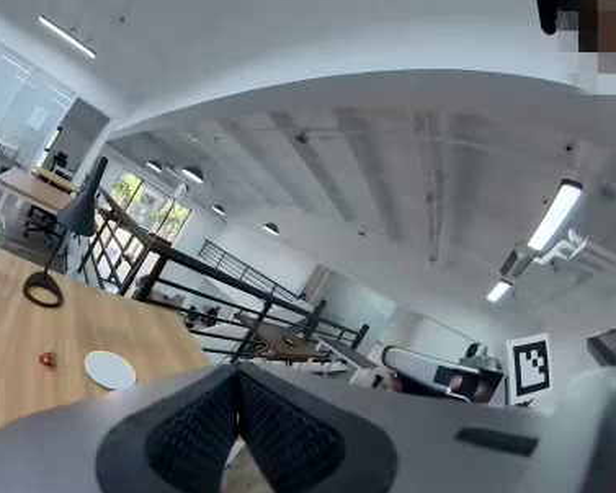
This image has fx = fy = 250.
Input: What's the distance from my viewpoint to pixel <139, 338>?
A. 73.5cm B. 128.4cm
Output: A
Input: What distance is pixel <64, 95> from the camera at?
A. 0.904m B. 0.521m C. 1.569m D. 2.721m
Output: D
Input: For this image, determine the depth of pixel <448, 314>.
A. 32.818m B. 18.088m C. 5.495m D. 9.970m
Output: C
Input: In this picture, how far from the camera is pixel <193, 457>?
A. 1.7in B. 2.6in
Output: B
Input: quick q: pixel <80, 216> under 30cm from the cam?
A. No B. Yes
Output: A
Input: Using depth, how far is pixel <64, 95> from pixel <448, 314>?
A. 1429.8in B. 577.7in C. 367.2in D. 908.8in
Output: C
